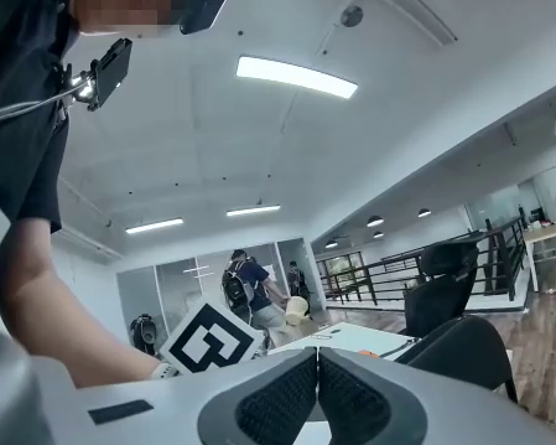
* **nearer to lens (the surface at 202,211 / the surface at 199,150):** The surface at 199,150.
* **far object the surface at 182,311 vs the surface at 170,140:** The surface at 182,311.
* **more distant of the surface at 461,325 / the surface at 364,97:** The surface at 364,97.
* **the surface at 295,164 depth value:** 438 centimeters.
